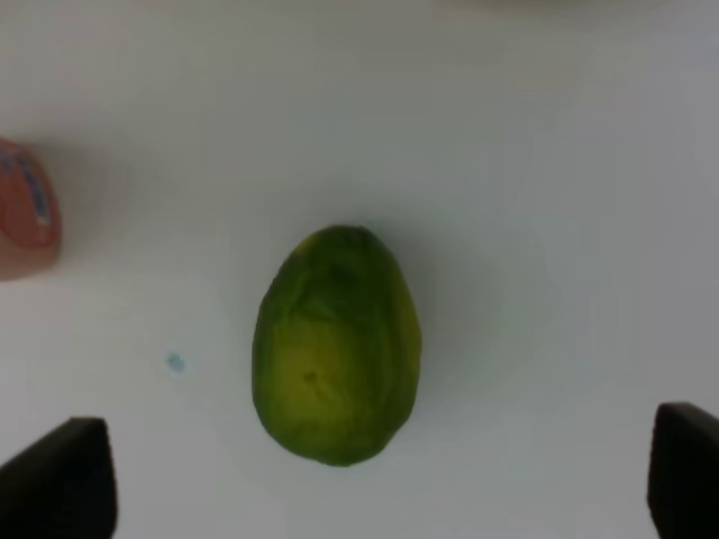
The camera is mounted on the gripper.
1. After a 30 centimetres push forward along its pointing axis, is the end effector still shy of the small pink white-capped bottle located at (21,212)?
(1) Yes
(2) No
(2)
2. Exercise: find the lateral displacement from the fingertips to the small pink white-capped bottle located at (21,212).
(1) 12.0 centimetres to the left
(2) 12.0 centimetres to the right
(1)
